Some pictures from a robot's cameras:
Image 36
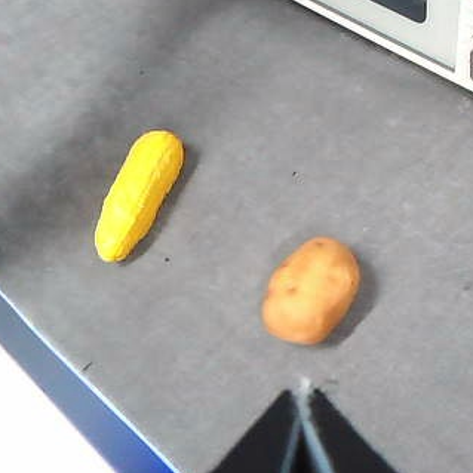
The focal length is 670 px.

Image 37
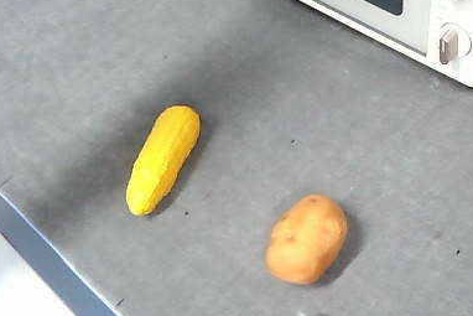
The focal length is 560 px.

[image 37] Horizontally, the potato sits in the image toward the right.
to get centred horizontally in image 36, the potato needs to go left.
